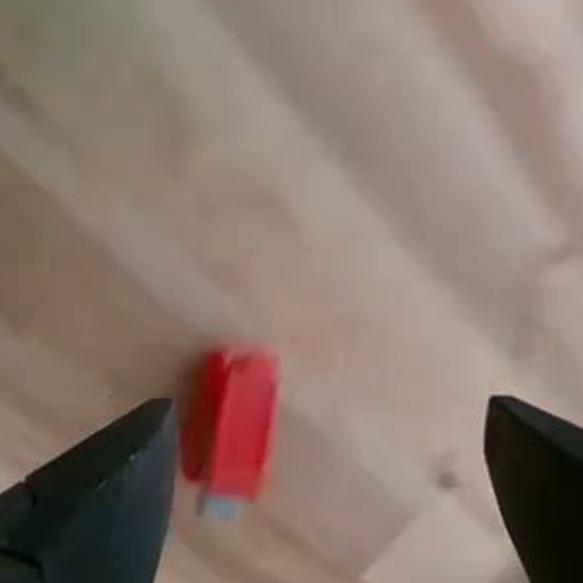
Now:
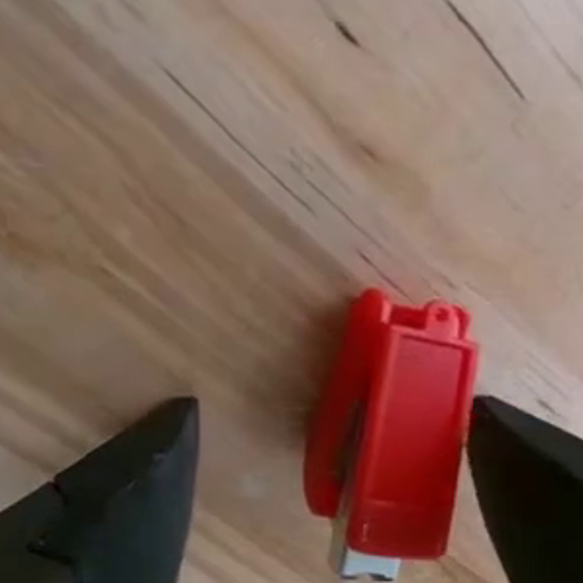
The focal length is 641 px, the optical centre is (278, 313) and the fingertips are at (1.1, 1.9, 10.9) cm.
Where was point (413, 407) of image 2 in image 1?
[243, 412]
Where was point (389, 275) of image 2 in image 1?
[228, 339]
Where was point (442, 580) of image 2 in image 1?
[258, 521]
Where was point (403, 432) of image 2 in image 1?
[237, 426]
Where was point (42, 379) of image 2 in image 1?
[21, 406]
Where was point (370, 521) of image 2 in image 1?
[219, 484]
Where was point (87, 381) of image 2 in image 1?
[50, 407]
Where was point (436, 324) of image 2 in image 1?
[256, 367]
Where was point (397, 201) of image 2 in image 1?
[232, 296]
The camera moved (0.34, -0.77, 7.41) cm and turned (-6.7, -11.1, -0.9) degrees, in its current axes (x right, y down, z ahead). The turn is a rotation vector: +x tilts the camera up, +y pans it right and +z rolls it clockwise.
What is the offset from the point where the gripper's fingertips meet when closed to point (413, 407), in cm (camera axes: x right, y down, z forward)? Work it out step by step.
In image 1: (243, 412)
Lens distortion: small
With the camera's turn undone = (243, 412) rotated by (6.7, 11.1, 0.9) degrees = (367, 337)
Disparity in y = 337 - 407 = -70 px
Pixels from centre = 337 - 313 = 24 px
Depth = (focal length * move down - pixels from centre * move ahead) / disparity = (641 * (-0.77) - 24 * 7.41) / (-70) = (-493.57 - 177.84) / (-70) = -671.41 / (-70) = 9.6 cm
Right of the camera = (x - centre x) * depth / focal length = (413 - 278) * 9.6 / 641 = 2.0 cm
Down from the camera = (y - centre y) * depth / focal length = (407 - 313) * 9.6 / 641 = 1.4 cm
From the fingertips = (right, down, depth) - fingertips = (2.0, 1.4, 9.6) - (1.1, 1.9, 10.9) = (0.9, -0.5, -1.3) cm
Between the fingers? yes
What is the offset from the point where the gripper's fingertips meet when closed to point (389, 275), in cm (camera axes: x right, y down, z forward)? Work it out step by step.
In image 1: (228, 339)
Lens distortion: small
With the camera's turn undone = (228, 339) rotated by (6.7, 11.1, 0.9) degrees = (353, 264)
Disparity in x = 353 - 389 = -36 px
Pixels from centre = 353 - 278 = 75 px
Depth = (focal length * move right - pixels from centre * move ahead) / disparity = (641 * 0.34 - 75 * 7.41) / (-36) = (217.94 - 555.75) / (-36) = -337.81 / (-36) = 9.4 cm
Right of the camera = (x - centre x) * depth / focal length = (389 - 278) * 9.4 / 641 = 1.6 cm
Down from the camera = (y - centre y) * depth / focal length = (275 - 313) * 9.4 / 641 = -0.6 cm
From the fingertips = (right, down, depth) - fingertips = (1.6, -0.6, 9.4) - (1.1, 1.9, 10.9) = (0.5, -2.5, -1.5) cm
Between the fingers? no
